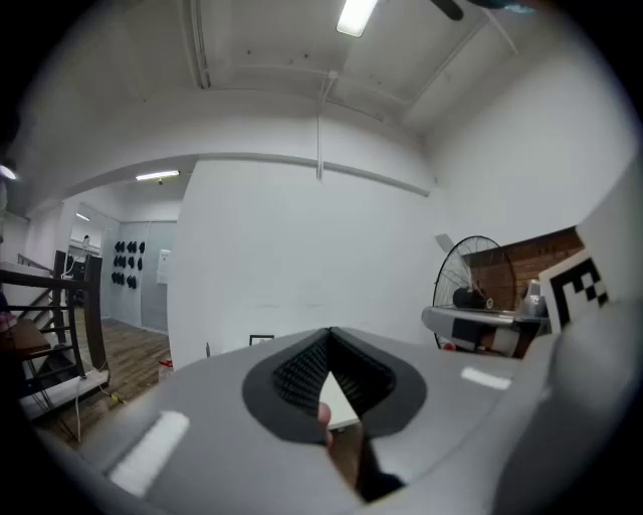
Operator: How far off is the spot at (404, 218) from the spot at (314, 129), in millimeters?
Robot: 1174 millimeters
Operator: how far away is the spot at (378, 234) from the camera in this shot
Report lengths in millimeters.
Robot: 1144 millimeters
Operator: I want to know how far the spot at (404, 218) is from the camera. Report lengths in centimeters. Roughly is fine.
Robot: 125 centimeters
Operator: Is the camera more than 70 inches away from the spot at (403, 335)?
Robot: no
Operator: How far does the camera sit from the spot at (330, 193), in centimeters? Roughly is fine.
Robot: 111 centimeters
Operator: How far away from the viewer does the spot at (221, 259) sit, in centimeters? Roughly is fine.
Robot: 85 centimeters
